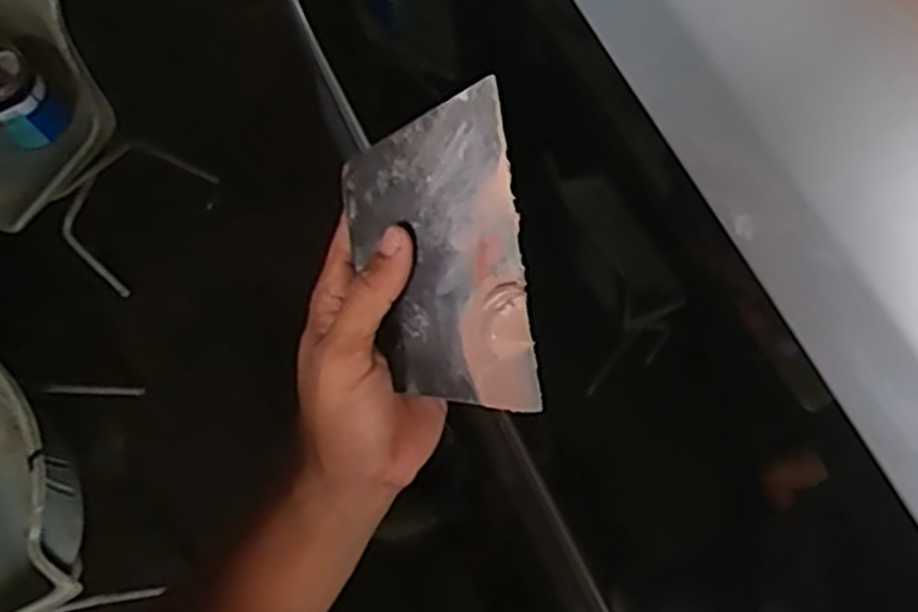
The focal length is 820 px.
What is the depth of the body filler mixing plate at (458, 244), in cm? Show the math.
Endpoints: (484, 76), (536, 413)
Real size ≈ 15.8 cm
Size in pixels = √((536 − 484)² + (413 − 76)²) = 341 px
Distance = focal length × real size / size in pixels = 820 × 15.8 / 341 = 38.0 cm
